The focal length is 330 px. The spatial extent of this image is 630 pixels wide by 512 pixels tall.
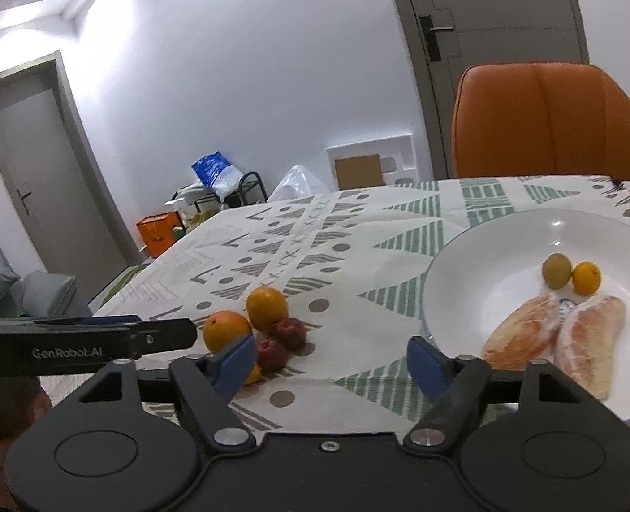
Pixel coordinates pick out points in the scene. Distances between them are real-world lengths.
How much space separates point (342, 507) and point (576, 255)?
0.906 ft

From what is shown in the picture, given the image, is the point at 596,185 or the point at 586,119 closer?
the point at 596,185

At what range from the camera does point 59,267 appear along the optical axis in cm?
201.7

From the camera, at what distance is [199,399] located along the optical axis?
6.9 centimetres

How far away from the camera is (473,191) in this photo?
1.283ft

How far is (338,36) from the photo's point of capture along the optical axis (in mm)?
1383

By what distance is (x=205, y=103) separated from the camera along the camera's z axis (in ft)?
6.01

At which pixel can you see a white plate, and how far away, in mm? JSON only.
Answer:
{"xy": [491, 251], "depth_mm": 244}

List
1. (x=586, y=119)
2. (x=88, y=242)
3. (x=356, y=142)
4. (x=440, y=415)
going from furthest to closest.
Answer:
(x=88, y=242) > (x=356, y=142) > (x=586, y=119) > (x=440, y=415)

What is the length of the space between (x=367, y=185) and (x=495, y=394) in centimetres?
168.7

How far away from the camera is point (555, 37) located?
968 millimetres

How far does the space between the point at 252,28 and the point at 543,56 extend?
1.47 metres

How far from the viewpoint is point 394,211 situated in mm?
395

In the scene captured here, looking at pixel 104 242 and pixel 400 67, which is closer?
pixel 400 67

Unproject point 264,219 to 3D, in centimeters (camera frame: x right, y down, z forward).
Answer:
(-7.8, -5.6, 51.4)

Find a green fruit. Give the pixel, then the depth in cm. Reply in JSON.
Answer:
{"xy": [556, 270], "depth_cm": 19.7}

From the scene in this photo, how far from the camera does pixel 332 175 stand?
1.78 metres

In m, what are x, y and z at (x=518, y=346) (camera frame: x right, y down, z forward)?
(0.118, 0.052, 0.164)

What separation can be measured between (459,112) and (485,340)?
1.677 feet
